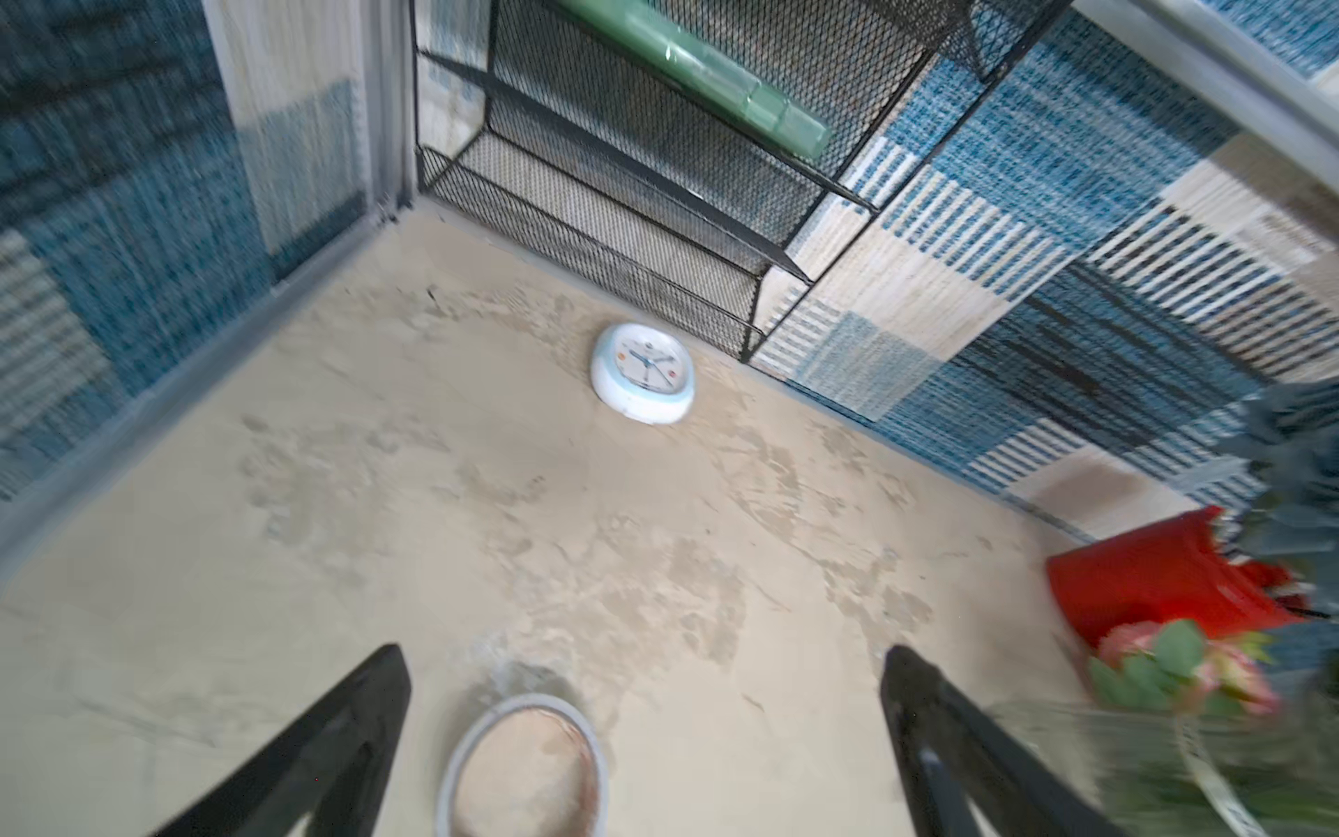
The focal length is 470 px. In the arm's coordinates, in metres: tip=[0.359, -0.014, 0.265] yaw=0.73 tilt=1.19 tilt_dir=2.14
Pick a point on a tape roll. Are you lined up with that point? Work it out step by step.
Tape roll: at (521, 768)
Going straight down, the gripper lands at: (497, 765)
Gap right in the image ~ 0.013 m
Gap up in the image ~ -0.002 m
Image right, in the arm's axes = (cos(yaw), sin(yaw)) = (cos(0.73), sin(0.73)) = (0.745, 0.667)
Image up, in the arm's axes = (-sin(yaw), cos(yaw)) = (-0.667, 0.745)
Move = gap right * image right + gap up * image up = 0.013 * (0.745, 0.667) + (-0.002) * (-0.667, 0.745) = (0.011, 0.007) m
New position = tip + move = (0.359, -0.014) + (0.011, 0.007) = (0.370, -0.007) m
Distance to move = sqrt(0.011**2 + 0.007**2) = 0.013 m
Lined up (within 0.02 m)? 0.013 < 0.02, so yes
